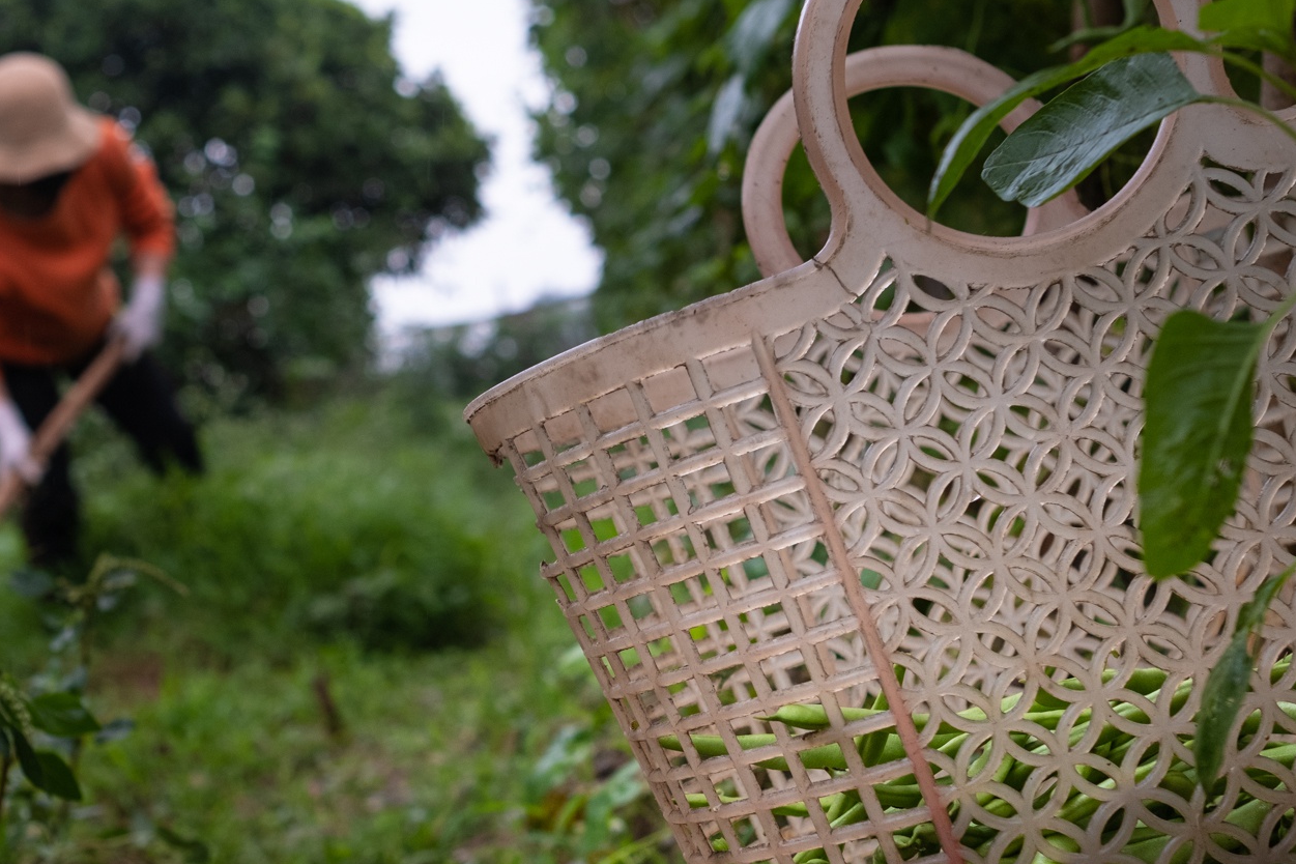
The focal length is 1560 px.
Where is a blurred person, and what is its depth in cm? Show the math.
Location: (55, 282)
Edge pixels: (30, 53), (77, 557)
Span in the image = sqrt((77 - 30)**2 + (557 - 53)**2) = 506 px
True span ~ 137.4 cm
Distance from the camera = focal length * true span / span in the image = 1560 * 137.4 / 506 = 423.6 cm
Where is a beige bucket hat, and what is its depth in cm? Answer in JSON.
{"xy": [25, 120], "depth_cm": 416.3}
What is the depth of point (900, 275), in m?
1.363
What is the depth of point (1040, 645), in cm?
137.6
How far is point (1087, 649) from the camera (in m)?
1.379
